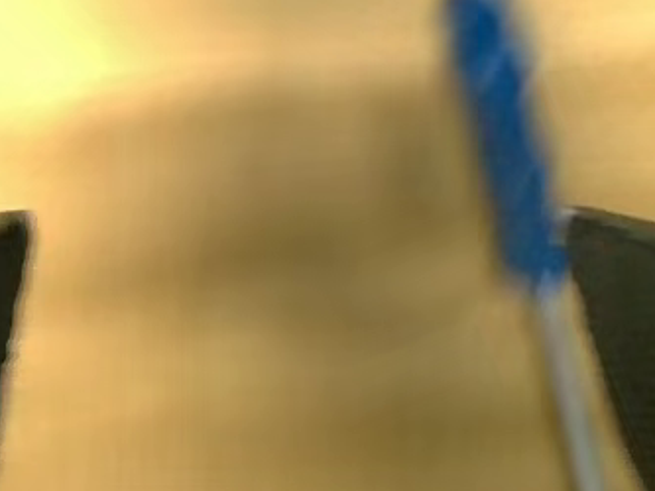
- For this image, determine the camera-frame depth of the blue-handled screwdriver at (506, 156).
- I'd say 20.6cm.
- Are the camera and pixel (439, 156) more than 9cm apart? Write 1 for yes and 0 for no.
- 1
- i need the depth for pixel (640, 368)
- The camera is 9.1cm from pixel (640, 368).
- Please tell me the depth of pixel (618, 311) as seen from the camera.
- Approximately 9.5cm.
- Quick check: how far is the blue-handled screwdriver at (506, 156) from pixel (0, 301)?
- Around 14.8cm, point to point.
